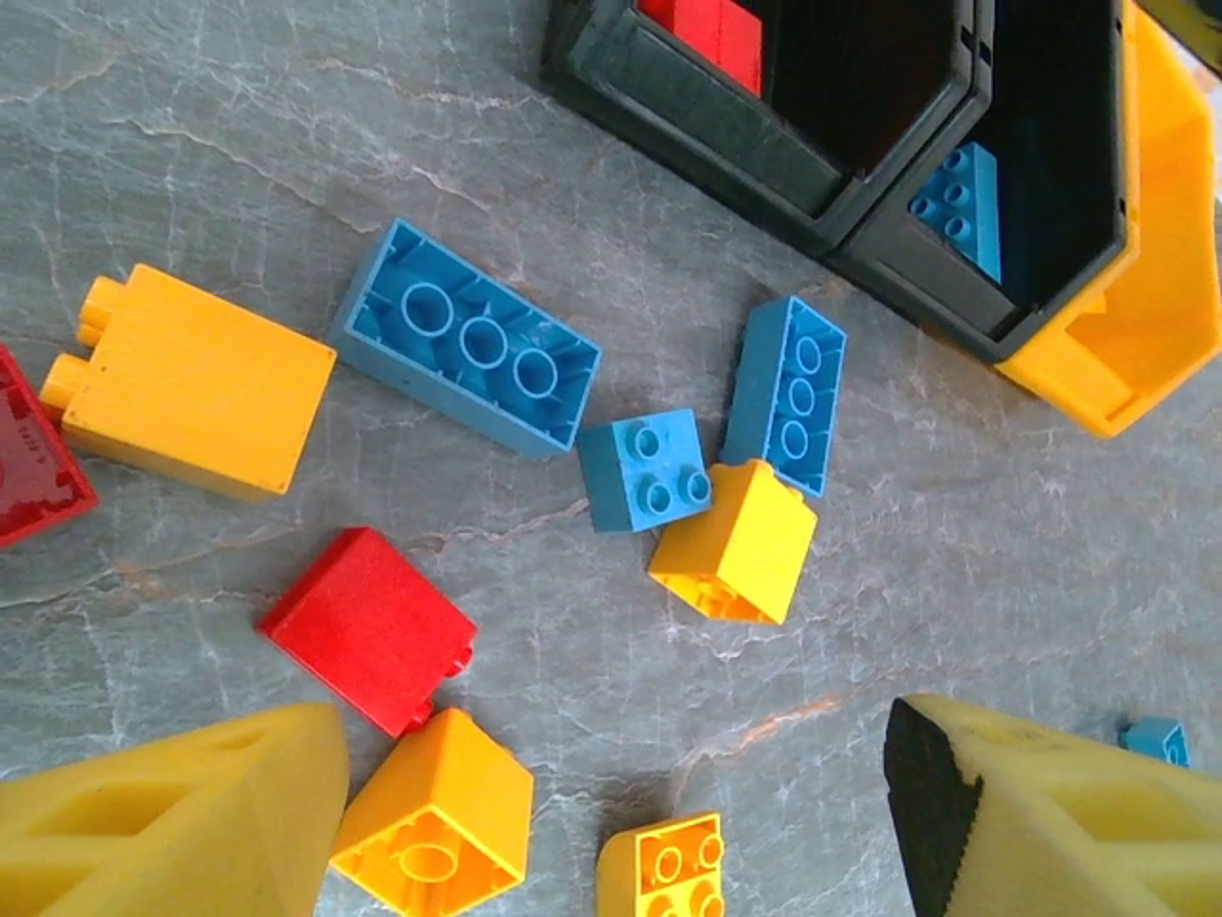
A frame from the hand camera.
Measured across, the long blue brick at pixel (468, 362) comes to 0.036m.
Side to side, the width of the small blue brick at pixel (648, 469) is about 0.037m.
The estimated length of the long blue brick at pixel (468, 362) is 0.065m.
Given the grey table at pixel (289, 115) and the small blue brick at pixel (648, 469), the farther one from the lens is the small blue brick.
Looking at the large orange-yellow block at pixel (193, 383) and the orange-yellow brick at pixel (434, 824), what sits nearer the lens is the large orange-yellow block.
